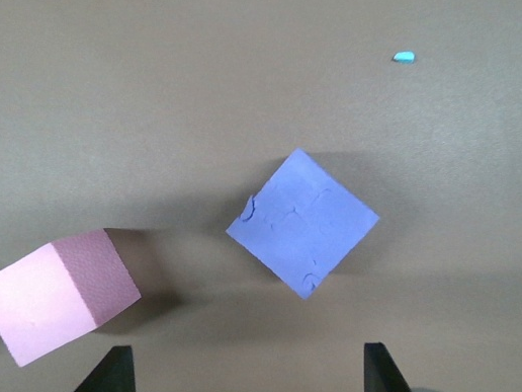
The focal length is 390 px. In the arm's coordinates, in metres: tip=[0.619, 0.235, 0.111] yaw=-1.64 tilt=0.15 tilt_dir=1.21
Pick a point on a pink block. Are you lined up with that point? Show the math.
Pink block: at (69, 286)
Where the gripper would land: (281, 278)
Error right in the picture ≈ -0.122 m
Error up in the picture ≈ 0.008 m (as if seen from straight overhead; perspective puts the point's pixel below the landing spot)
Picture right, in the arm's axes = (cos(yaw), sin(yaw)) = (cos(-1.64), sin(-1.64)) = (-0.069, -0.998)
Picture up, in the arm's axes = (-sin(yaw), cos(yaw)) = (0.998, -0.069)
Move = error right × picture right + error up × picture up = -0.122 × (-0.069, -0.998) + 0.008 × (0.998, -0.069) = (0.016, 0.121) m
Goal = tip + move = (0.619, 0.235) + (0.016, 0.121) = (0.635, 0.356) m
Distance to move = √(0.016² + 0.121²) = 0.122 m
Lined up (within 0.02 m)? 0.122 ≥ 0.02, so no
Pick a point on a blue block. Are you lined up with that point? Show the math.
Blue block: at (303, 222)
Where the gripper would land: (281, 278)
Error right in the picture ≈ 0.019 m
Error up in the picture ≈ 0.046 m
Picture right, in the arm's axes = (cos(yaw), sin(yaw)) = (cos(-1.64), sin(-1.64)) = (-0.069, -0.998)
Picture up, in the arm's axes = (-sin(yaw), cos(yaw)) = (0.998, -0.069)
Move = error right × picture right + error up × picture up = 0.019 × (-0.069, -0.998) + 0.046 × (0.998, -0.069) = (0.045, -0.022) m
Goal = tip + move = (0.619, 0.235) + (0.045, -0.022) = (0.664, 0.213) m
Distance to move = √(0.045² + (-0.022)²) = 0.050 m
Lined up (within 0.02 m)? 0.050 ≥ 0.02, so no
